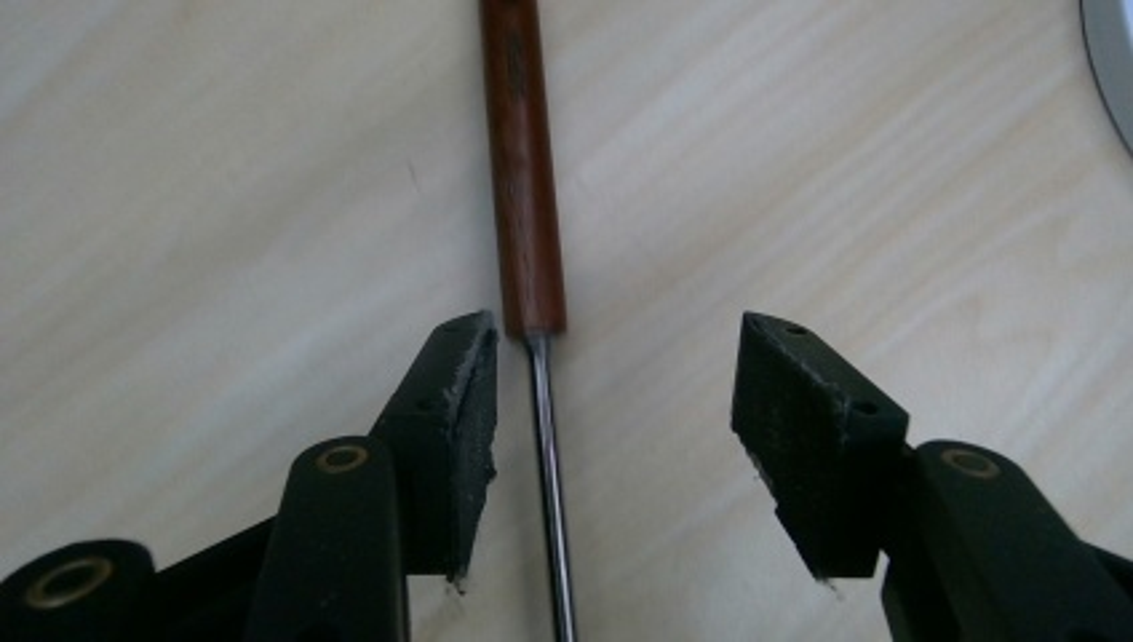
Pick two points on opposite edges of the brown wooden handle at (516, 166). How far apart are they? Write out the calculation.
Real size ≈ 1.6 cm
Endpoints: (493, 169), (551, 164)
Size in the image = √((551 - 493)² + (169 - 164)²) = 58 px
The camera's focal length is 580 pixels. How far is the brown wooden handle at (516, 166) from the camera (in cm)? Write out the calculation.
Distance from the camera = focal length × real size / size in the image = 580 × 1.6 / 58 = 16.0 cm
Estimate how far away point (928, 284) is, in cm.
17.0
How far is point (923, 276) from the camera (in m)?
0.170
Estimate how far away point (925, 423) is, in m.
0.165
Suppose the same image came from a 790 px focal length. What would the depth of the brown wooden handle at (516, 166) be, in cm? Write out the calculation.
Distance from the camera = focal length × real size / size in the image = 790 × 1.6 / 58 = 21.8 cm
